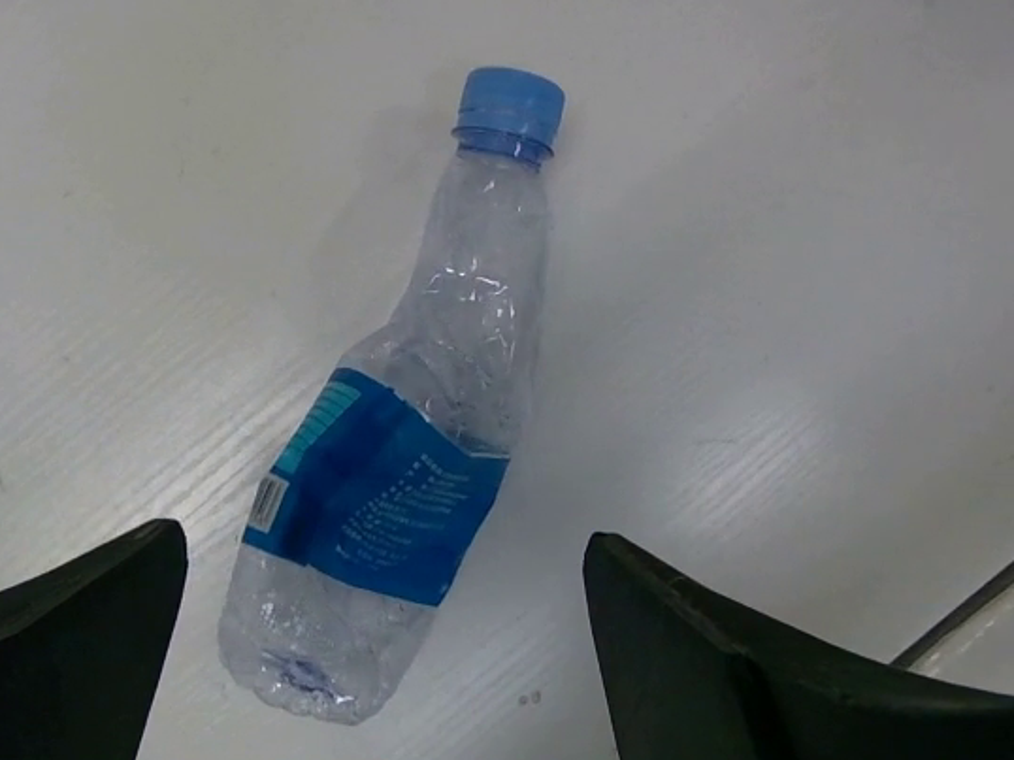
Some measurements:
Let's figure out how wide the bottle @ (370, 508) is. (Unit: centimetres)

Probably around 6.2 centimetres.

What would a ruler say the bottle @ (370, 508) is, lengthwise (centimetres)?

It measures roughly 19.6 centimetres.

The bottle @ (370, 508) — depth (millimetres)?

It's 229 millimetres away.

